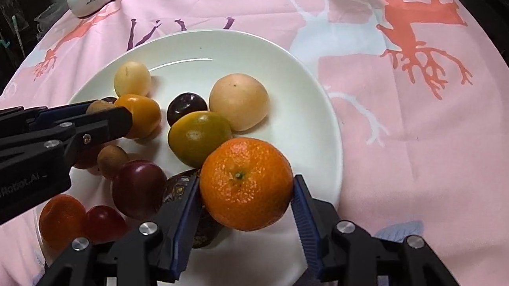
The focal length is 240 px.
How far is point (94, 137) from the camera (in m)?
0.109
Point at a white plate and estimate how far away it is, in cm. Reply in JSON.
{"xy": [230, 280], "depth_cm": 12.1}
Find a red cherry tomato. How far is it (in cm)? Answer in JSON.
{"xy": [105, 225], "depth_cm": 12.9}
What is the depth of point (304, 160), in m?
0.154
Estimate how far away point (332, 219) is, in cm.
8.5
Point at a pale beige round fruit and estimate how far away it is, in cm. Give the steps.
Position in the image: (239, 98)
Opposite edges: (217, 81), (262, 119)
Span in pixels = √((262 - 217)² + (119 - 81)²) = 59 px
True span ≈ 4.4 cm
Depth = focal length · true span / span in pixels = 240 · 4.4 / 59 = 17.9 cm
